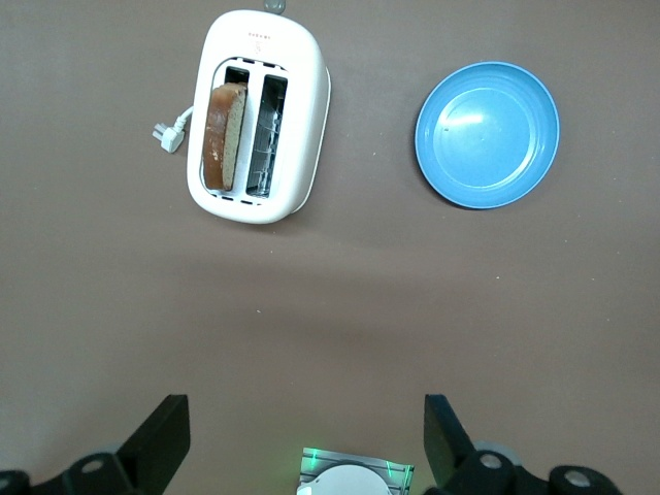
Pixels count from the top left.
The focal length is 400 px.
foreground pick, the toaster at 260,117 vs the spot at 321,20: the toaster at 260,117
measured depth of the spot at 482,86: 55.1 centimeters
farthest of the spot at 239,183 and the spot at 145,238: the spot at 145,238
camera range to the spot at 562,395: 65.6 centimeters
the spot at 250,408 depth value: 68.1 centimeters
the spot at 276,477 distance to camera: 71.0 centimeters
